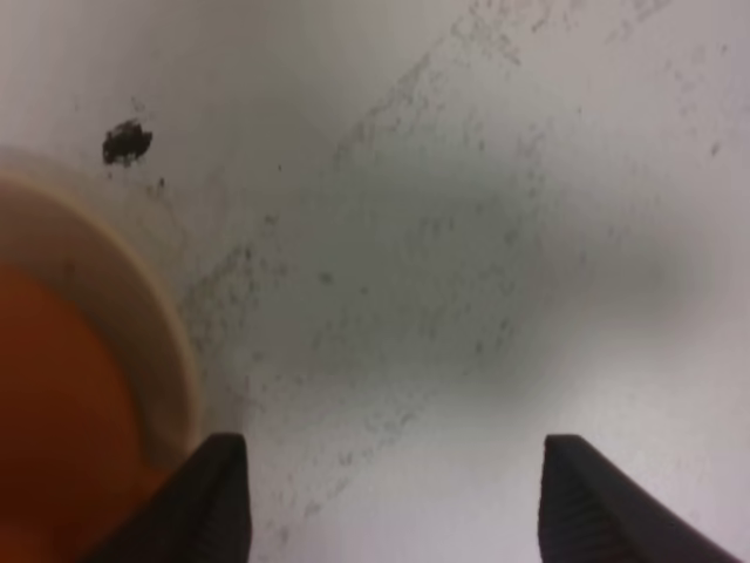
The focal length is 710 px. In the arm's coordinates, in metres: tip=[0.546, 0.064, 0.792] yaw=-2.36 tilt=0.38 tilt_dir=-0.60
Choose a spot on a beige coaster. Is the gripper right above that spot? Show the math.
Beige coaster: at (159, 327)
Spot straight below the gripper: (408, 402)
Offset right in the picture ≈ -0.062 m
Offset up in the picture ≈ 0.018 m
Picture right, in the arm's axes = (cos(yaw), sin(yaw)) = (cos(-2.36), sin(-2.36)) = (-0.710, -0.704)
Picture up, in the arm's axes = (-sin(yaw), cos(yaw)) = (0.704, -0.710)
Move = offset right * picture right + offset up * picture up = -0.062 * (-0.710, -0.704) + 0.018 * (0.704, -0.710) = (0.057, 0.031) m
Target = tip + move = (0.546, 0.064) + (0.057, 0.031) = (0.603, 0.095) m
Distance to move = sqrt(0.057^2 + 0.031^2) = 0.065 m
Lined up (within 0.02 m)? 0.065 >= 0.02, so no
